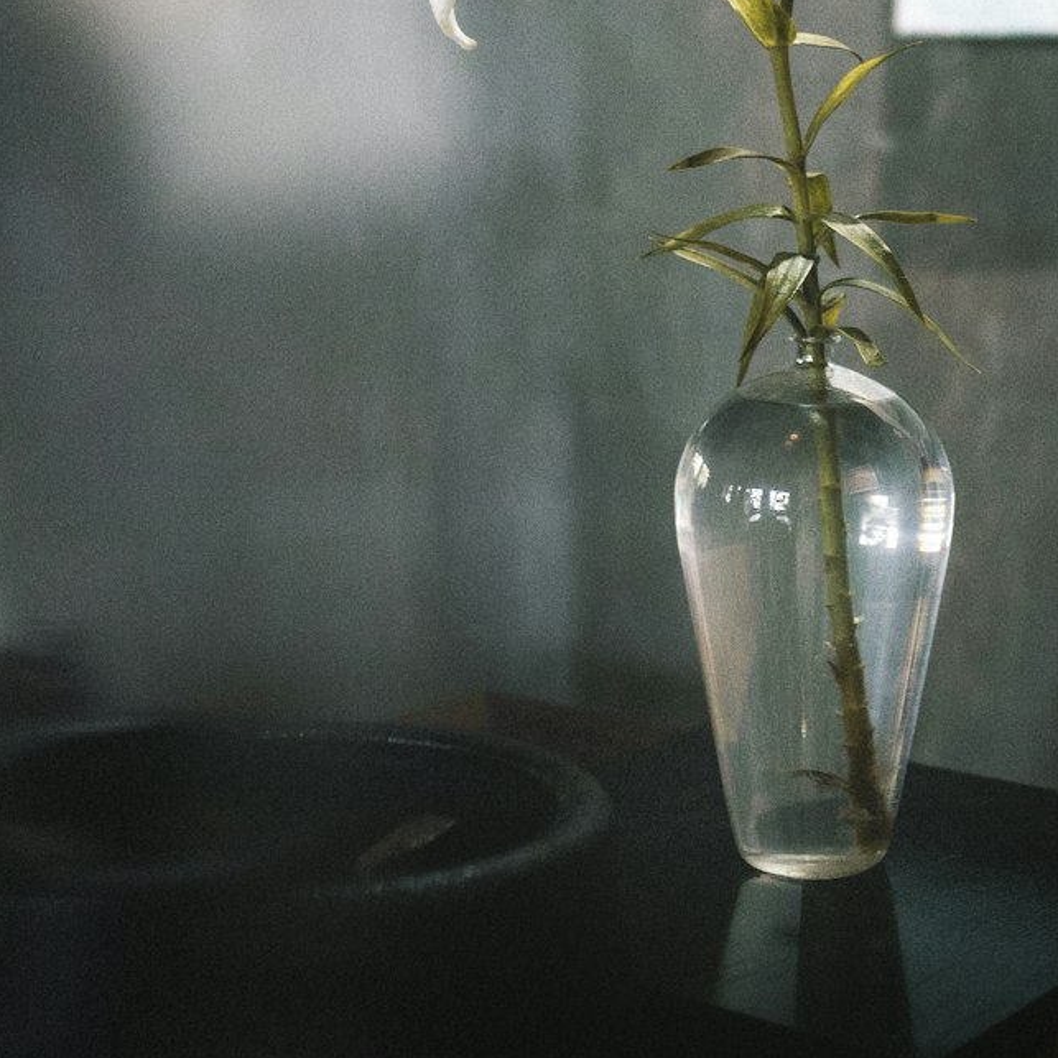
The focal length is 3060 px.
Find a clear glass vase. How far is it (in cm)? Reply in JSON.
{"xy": [812, 604], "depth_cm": 112.8}
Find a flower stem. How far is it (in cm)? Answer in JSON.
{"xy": [820, 397], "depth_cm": 115.7}
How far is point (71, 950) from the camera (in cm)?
89.9
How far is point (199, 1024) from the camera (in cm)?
90.1
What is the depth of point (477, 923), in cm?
92.4
